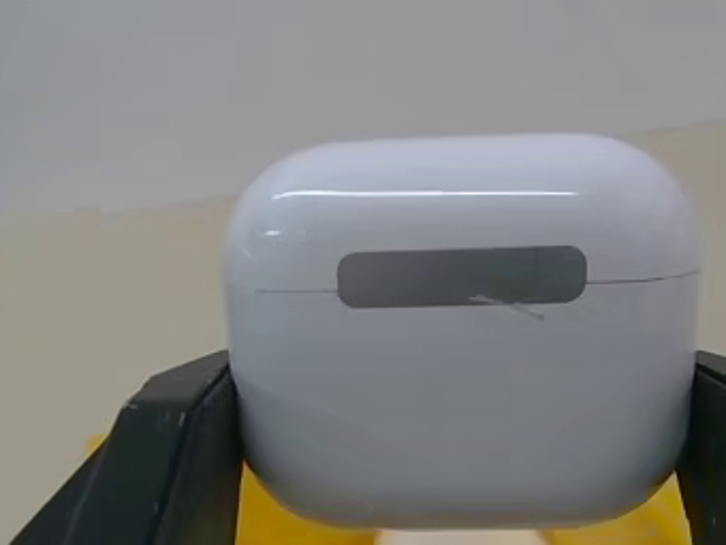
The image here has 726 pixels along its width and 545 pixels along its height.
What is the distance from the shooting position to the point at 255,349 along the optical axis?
0.09 metres

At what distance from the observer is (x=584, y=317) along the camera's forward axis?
0.266 ft

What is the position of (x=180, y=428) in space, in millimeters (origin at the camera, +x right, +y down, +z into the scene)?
(-17, 15, 77)

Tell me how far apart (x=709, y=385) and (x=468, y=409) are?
0.083 ft

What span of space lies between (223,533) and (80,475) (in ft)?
0.06

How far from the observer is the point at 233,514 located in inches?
3.49

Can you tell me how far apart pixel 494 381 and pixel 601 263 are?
0.051ft

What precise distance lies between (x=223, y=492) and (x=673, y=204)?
53 millimetres

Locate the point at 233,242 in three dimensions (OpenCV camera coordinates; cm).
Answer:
(-1.3, -0.3, 8.5)

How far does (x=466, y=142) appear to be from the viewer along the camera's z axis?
86mm

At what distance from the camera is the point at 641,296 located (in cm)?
8.0

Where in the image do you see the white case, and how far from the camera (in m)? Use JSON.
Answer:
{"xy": [460, 328], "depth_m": 0.082}

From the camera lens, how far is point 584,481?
0.281 feet

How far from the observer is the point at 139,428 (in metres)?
0.08

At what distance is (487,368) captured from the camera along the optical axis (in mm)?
83
